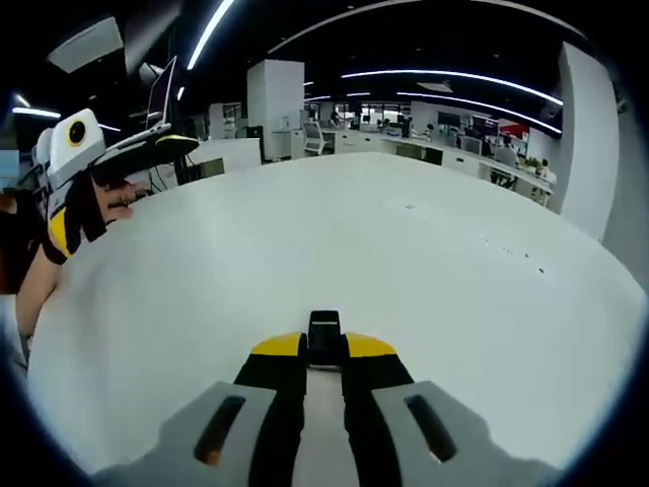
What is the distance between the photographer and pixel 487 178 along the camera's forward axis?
171.0 centimetres

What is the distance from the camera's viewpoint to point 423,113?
13.055 feet

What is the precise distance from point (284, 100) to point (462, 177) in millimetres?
4507

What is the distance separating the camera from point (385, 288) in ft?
0.56

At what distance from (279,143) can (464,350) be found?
4.77m

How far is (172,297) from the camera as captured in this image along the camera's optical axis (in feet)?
0.51

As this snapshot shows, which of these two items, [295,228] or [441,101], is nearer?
[295,228]

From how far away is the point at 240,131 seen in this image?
4.65 meters

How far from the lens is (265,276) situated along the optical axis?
0.606 feet

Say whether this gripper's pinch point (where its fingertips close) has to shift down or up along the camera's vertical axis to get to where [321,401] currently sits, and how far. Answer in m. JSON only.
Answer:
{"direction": "down", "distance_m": 0.031}

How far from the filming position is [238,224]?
0.27m

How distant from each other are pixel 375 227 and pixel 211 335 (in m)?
0.21

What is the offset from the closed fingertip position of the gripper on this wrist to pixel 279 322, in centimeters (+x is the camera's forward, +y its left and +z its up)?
(1.5, 4.2, 0.0)

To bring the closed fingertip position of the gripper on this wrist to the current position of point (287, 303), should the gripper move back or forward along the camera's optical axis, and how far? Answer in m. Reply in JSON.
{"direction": "forward", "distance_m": 0.030}

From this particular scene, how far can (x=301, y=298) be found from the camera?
0.16 meters

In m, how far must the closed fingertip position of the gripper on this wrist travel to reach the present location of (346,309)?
0.03

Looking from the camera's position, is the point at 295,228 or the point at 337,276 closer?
the point at 337,276

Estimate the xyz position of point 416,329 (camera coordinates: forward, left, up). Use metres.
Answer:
(0.133, -0.066, -0.060)

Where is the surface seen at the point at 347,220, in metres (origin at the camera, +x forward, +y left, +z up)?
(0.276, -0.031, 0.030)

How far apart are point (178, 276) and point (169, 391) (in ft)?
0.40

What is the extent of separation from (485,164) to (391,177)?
1.87 meters

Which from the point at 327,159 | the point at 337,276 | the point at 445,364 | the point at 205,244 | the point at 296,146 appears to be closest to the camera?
the point at 445,364

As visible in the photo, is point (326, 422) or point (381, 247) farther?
point (381, 247)

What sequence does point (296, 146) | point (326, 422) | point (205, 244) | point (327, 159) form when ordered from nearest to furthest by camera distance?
point (326, 422) < point (205, 244) < point (327, 159) < point (296, 146)

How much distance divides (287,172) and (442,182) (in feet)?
1.34

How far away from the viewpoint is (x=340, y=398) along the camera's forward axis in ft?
0.32

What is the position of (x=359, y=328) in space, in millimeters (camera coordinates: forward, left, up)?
(138, -25, -58)
